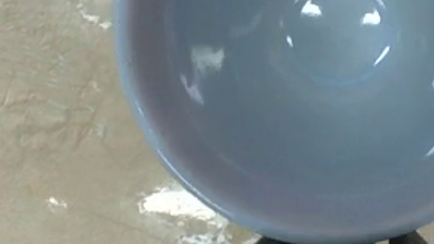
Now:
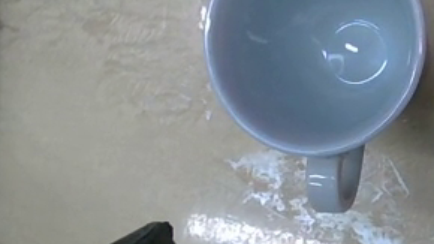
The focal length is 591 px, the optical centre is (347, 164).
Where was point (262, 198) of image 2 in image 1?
[200, 243]
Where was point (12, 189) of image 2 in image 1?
out of view
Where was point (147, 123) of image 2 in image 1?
out of view
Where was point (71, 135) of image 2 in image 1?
out of view
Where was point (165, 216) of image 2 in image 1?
out of view
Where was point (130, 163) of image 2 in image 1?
out of view
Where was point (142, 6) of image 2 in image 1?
out of view
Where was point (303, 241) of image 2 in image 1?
out of view
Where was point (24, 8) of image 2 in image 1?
out of view
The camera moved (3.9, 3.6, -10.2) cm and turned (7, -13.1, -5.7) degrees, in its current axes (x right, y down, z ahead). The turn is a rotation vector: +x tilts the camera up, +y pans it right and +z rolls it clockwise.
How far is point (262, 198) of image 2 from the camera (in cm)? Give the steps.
Same point in image 1: (200, 243)
Lens distortion: small
Without the rotation = (200, 243) rotated by (-7, 13.1, 5.7) degrees = (326, 306)
Parallax in y = 306 - 198 = 108 px
Pixels from centre = 306 - 164 = 142 px
Depth = (focal length * move down - pixels from centre * move ahead) / parallax = (591 * 3.6 - 142 * (-10.2)) / 108 = (2127.6 - (-1448.4)) / 108 = 3576 / 108 = 33.1 cm
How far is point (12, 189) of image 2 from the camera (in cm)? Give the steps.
Same point in image 1: out of view, so can't triangulate
Depth: about 37.3 cm
